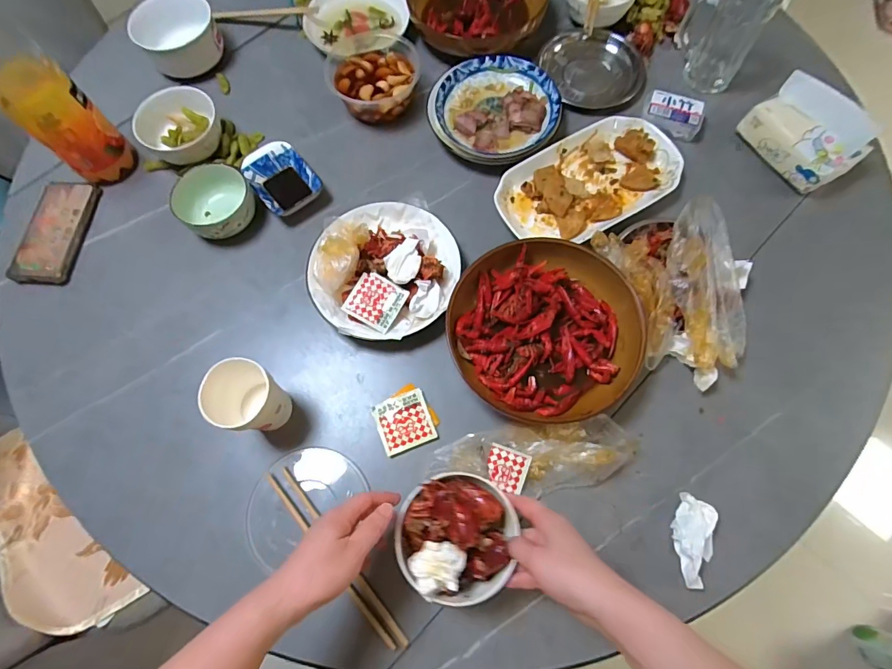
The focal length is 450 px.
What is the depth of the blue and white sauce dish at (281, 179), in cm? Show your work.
Endpoints: (257, 148), (304, 206)
True size ≈ 10.9 cm
Size in pixels = sqrt((304 - 257)^2 + (206 - 148)^2) = 75 px
Distance = focal length * true size / size in pixels = 450 * 10.9 / 75 = 65.4 cm
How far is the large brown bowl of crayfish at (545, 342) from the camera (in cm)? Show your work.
Endpoints: (445, 331), (646, 331)
True size ≈ 24.9 cm
Size in pixels = 646 - 445 = 201 px
Distance = focal length * true size / size in pixels = 450 * 24.9 / 201 = 55.7 cm
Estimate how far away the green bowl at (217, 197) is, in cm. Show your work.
Endpoints: (169, 202), (255, 202)
True size ≈ 12.4 cm
Size in pixels = 255 - 169 = 86 px
Distance = focal length * true size / size in pixels = 450 * 12.4 / 86 = 64.9 cm
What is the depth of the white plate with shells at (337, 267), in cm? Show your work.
Endpoints: (306, 271), (461, 271)
True size ≈ 20.4 cm
Size in pixels = 461 - 306 = 155 px
Distance = focal length * true size / size in pixels = 450 * 20.4 / 155 = 59.2 cm
